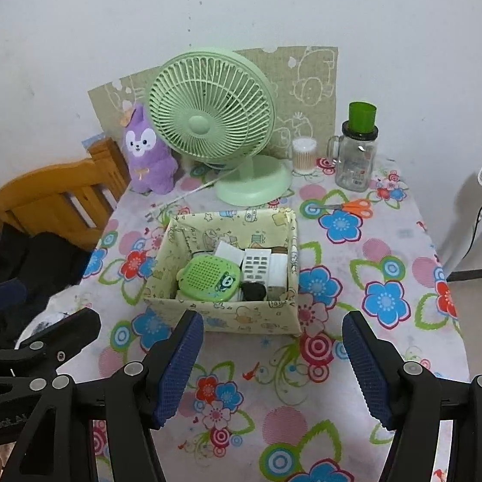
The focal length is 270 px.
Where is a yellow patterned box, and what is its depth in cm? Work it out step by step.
Pixel: (189, 234)
Endpoints: (219, 212), (222, 331)
Size in the image = √((222 − 219)² + (331 − 212)²) = 119 px
Real size ≈ 17.5 cm
Depth = focal length × real size / size in the image = 270 × 17.5 / 119 = 39.7 cm
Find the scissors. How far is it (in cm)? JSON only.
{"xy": [359, 207], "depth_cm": 51.6}
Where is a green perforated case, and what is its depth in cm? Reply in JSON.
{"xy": [208, 279], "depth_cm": 36.8}
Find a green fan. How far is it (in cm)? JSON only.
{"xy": [210, 101], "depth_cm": 32.5}
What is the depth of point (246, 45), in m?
0.43
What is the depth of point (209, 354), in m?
0.36
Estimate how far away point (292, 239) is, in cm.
35.5
